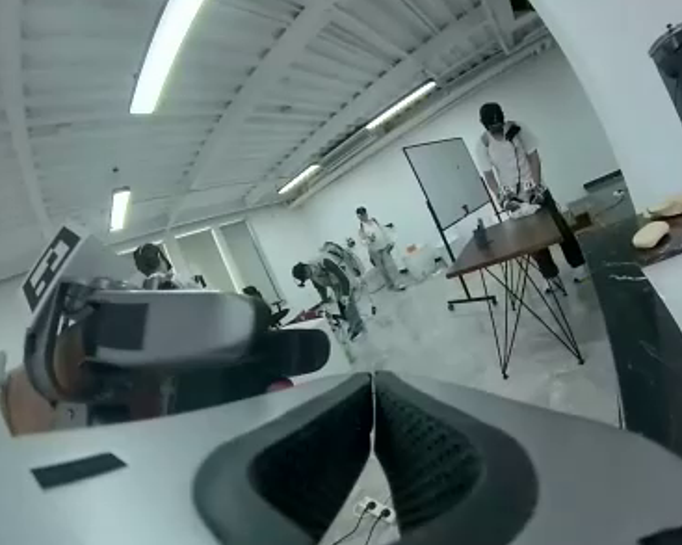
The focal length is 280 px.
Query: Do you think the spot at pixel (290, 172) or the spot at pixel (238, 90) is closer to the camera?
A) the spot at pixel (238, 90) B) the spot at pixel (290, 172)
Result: A)
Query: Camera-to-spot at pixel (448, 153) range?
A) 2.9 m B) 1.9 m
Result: A)
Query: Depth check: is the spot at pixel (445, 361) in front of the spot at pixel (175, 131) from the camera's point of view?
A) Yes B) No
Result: A)
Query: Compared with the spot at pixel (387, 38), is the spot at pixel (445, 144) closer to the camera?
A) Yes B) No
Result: B)
